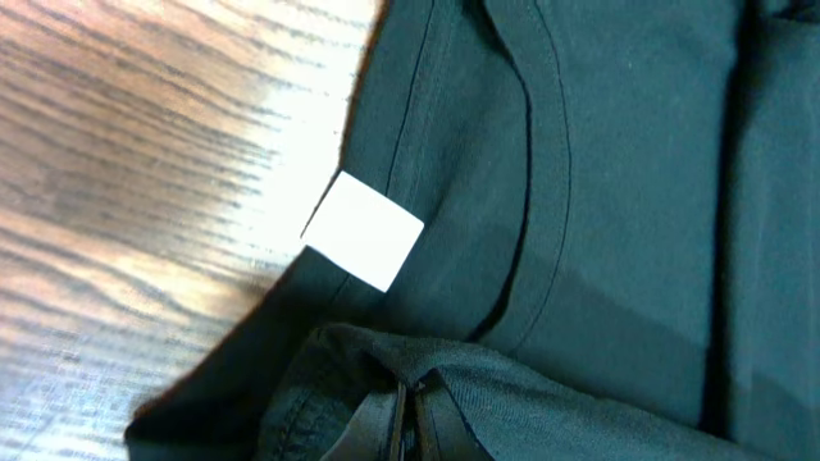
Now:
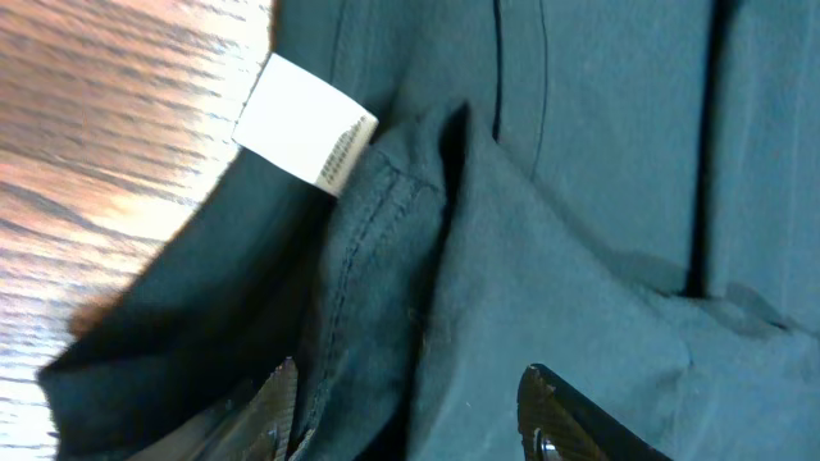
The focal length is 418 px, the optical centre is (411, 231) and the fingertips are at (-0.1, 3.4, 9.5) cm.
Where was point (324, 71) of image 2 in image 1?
[382, 183]
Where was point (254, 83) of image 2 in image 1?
[324, 192]
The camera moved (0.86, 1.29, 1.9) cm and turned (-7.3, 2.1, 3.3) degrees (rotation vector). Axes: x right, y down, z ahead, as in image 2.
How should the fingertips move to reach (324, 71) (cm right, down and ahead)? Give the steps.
Match in image 1: (382, 183)
Lens distortion: small
Without the rotation = (382, 183) rotated by (7.3, -2.1, -3.3) degrees = (361, 130)
Disparity in y = 130 - 71 = 59 px
Pixels from centre = 130 - 231 = -101 px
Depth = (focal length * move down - pixels from centre * move ahead) / disparity = (418 * 1.29 - (-101) * 1.9) / 59 = (539.22 - (-191.9)) / 59 = 731.12 / 59 = 12.4 cm
Right of the camera = (x - centre x) * depth / focal length = (324 - 411) * 12.4 / 418 = -2.6 cm
Down from the camera = (y - centre y) * depth / focal length = (71 - 231) * 12.4 / 418 = -4.7 cm
Offset = (right, down, depth) - fingertips = (-2.6, -4.7, 12.4) - (-0.1, 3.4, 9.5) = (-2.5, -8.1, 2.9) cm
Would the fingertips close on that exact spot? no
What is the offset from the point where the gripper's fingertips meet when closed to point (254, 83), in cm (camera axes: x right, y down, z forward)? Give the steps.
Match in image 1: (324, 192)
Lens distortion: small
Without the rotation = (324, 192) rotated by (7.3, -2.1, -3.3) degrees = (302, 143)
Disparity in y = 143 - 83 = 60 px
Pixels from centre = 143 - 231 = -88 px
Depth = (focal length * move down - pixels from centre * move ahead) / disparity = (418 * 1.29 - (-88) * 1.9) / 60 = (539.22 - (-167.2)) / 60 = 706.42 / 60 = 11.8 cm
Right of the camera = (x - centre x) * depth / focal length = (254 - 411) * 11.8 / 418 = -4.4 cm
Down from the camera = (y - centre y) * depth / focal length = (83 - 231) * 11.8 / 418 = -4.2 cm
Offset = (right, down, depth) - fingertips = (-4.4, -4.2, 11.8) - (-0.1, 3.4, 9.5) = (-4.3, -7.6, 2.3) cm
Would the fingertips close on that exact spot? no
